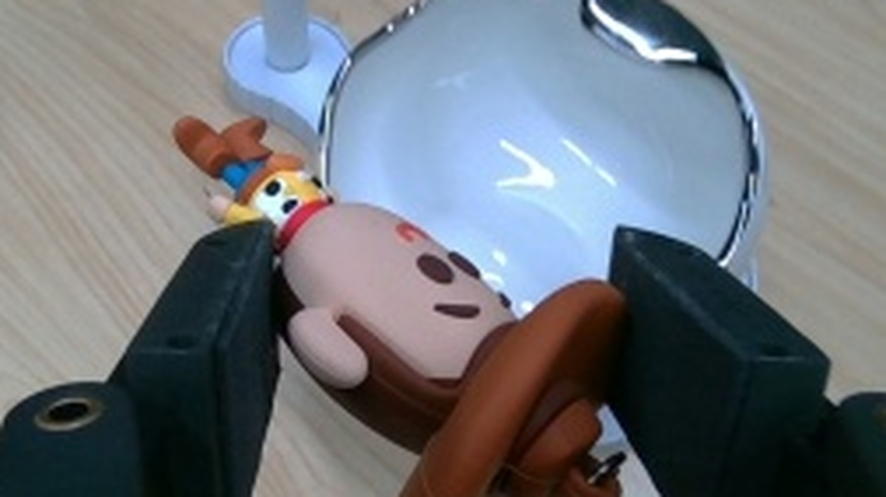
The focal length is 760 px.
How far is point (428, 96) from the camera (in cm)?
27.1
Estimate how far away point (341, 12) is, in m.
0.39
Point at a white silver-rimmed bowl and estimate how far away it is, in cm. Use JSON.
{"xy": [537, 117], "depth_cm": 27.6}
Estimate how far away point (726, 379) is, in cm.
7.3
